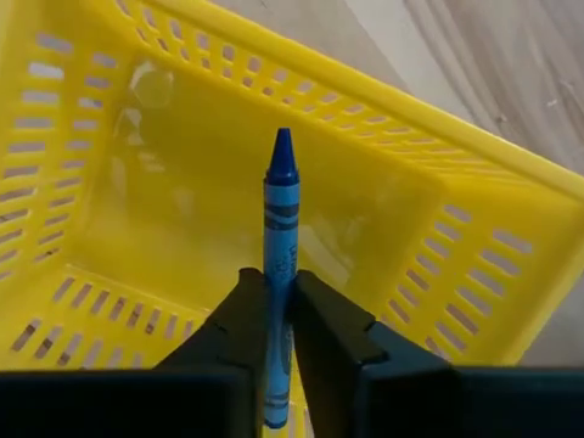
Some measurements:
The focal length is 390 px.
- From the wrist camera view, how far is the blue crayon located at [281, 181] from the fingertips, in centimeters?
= 3.3
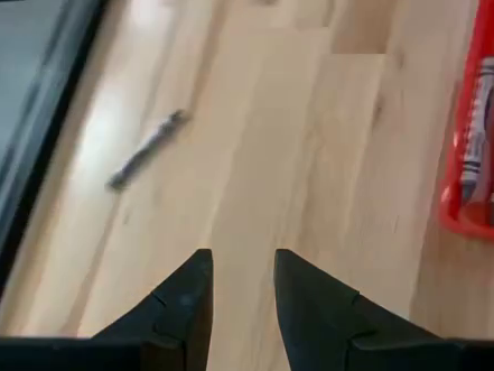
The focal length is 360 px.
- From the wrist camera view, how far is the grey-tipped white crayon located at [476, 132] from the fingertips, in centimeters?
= 18.2
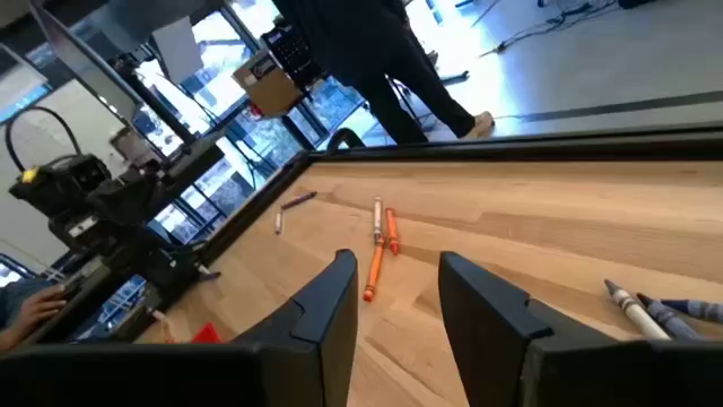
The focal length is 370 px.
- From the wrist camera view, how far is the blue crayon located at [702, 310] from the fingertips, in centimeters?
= 18.3
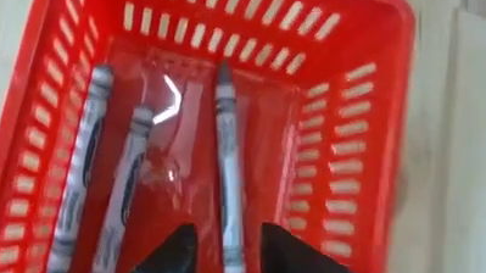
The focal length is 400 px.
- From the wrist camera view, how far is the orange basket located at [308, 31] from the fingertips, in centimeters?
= 8.6
